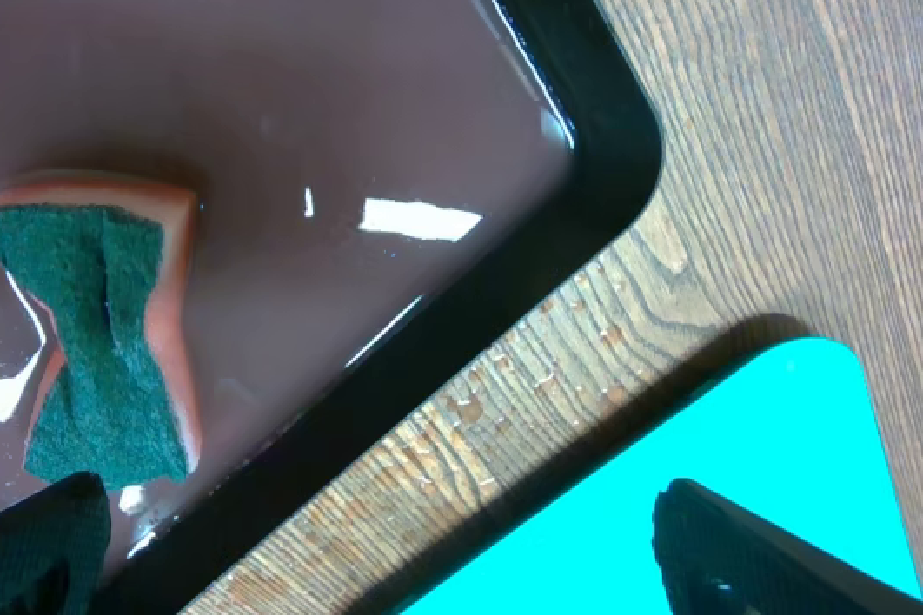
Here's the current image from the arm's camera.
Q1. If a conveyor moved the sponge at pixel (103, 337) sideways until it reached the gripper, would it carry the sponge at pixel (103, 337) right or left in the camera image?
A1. right

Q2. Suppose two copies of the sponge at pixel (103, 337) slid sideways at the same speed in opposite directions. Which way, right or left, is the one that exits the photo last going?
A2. right

